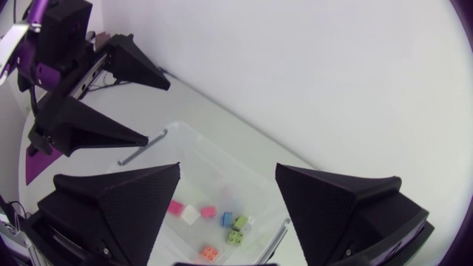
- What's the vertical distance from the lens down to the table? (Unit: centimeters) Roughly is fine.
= 41
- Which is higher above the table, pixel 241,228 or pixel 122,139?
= pixel 122,139
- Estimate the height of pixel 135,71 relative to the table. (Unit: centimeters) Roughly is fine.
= 33
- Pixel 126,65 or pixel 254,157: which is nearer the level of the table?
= pixel 254,157
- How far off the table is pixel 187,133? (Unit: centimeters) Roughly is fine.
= 16
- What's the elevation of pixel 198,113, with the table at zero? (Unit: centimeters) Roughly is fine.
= 0
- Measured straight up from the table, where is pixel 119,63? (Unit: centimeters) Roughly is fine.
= 34
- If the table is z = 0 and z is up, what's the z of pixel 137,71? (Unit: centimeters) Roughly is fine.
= 33
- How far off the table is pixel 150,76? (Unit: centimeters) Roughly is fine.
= 33
